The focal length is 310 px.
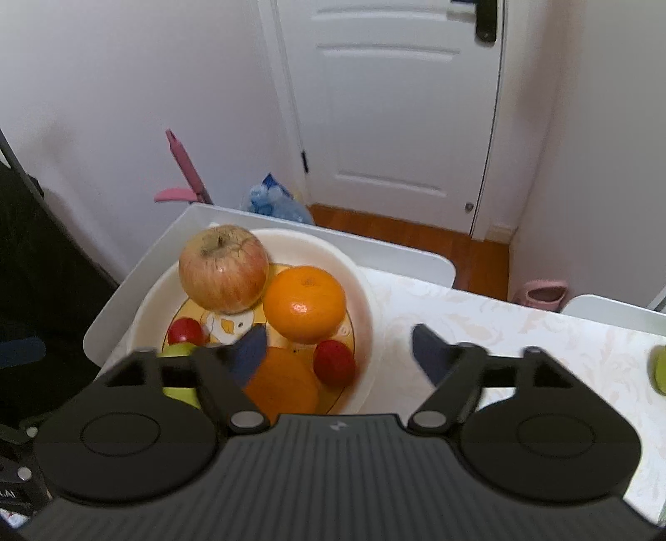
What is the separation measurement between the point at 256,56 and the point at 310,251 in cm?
102.0

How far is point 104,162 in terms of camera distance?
0.556 meters

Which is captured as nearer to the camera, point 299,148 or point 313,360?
point 313,360

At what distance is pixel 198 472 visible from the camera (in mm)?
40

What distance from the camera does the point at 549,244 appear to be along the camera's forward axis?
71.3 cm

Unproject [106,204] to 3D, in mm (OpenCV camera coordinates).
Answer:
(-557, -129, 594)

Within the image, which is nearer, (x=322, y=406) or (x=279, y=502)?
(x=279, y=502)

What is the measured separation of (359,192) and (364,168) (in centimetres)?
13.5

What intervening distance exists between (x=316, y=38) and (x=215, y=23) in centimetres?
35.8

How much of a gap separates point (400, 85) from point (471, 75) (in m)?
0.247

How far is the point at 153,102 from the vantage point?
63.2cm

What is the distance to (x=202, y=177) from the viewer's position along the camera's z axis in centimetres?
89.0

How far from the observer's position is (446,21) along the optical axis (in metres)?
0.689

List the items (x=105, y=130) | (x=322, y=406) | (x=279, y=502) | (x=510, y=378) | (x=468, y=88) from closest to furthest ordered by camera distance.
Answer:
(x=279, y=502) → (x=510, y=378) → (x=322, y=406) → (x=105, y=130) → (x=468, y=88)

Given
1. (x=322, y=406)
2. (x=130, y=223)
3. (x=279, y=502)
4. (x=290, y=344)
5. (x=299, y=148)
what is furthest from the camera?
(x=299, y=148)

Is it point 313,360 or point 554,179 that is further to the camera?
point 554,179

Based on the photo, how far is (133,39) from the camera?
48.9 centimetres

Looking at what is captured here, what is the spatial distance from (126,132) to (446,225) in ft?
4.076

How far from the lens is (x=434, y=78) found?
853mm

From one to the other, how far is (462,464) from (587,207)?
0.683 m

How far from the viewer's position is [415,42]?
78.3 cm

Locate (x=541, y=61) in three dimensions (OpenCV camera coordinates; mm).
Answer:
(619, -593, 640)

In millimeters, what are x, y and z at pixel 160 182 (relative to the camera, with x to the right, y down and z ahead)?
(-486, -206, 740)
